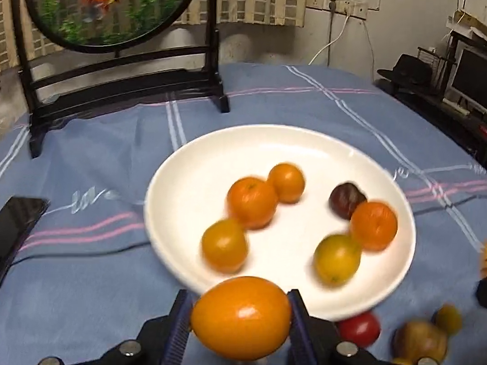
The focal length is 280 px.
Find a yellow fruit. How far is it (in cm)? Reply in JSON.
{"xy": [241, 318], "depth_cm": 9.2}
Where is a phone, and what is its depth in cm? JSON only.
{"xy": [2, 234], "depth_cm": 23.1}
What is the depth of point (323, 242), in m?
0.21
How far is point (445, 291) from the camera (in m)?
0.21
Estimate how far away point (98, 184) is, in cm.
28.4
